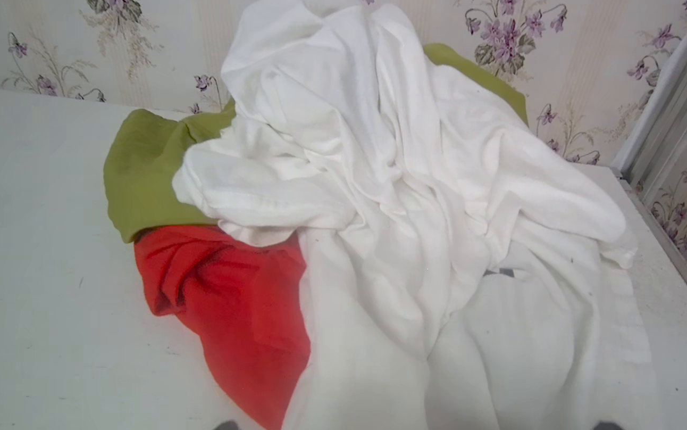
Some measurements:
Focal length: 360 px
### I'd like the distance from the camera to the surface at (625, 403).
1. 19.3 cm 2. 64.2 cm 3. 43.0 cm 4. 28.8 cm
1

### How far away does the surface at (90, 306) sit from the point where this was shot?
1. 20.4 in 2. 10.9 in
2

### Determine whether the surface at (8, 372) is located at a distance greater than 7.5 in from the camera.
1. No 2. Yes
2

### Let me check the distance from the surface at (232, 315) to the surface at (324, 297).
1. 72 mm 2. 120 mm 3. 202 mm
1

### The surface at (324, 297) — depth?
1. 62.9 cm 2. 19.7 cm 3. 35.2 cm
2

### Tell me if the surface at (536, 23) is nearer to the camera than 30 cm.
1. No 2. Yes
1

